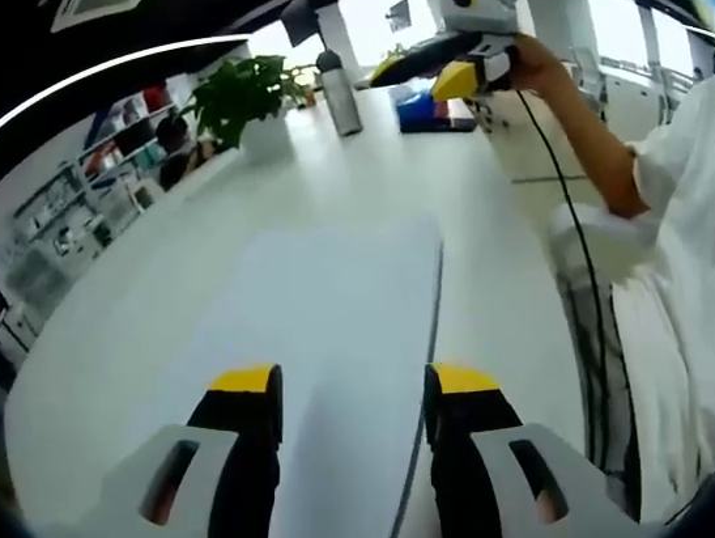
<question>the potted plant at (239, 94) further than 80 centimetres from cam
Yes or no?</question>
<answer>No</answer>
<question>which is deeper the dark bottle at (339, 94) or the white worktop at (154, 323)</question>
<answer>The dark bottle</answer>
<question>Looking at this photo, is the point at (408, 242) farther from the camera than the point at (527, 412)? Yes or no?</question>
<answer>Yes</answer>
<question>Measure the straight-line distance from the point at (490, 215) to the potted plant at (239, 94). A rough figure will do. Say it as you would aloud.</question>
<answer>Sixty-four centimetres</answer>
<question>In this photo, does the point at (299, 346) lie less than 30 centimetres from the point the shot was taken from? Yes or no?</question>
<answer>Yes</answer>
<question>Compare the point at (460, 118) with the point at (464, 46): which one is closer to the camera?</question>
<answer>The point at (464, 46)</answer>
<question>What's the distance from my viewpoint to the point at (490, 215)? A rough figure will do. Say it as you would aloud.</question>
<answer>Twenty-seven centimetres</answer>
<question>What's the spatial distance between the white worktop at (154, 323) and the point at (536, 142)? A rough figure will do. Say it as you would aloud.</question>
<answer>Three hundred sixteen centimetres</answer>
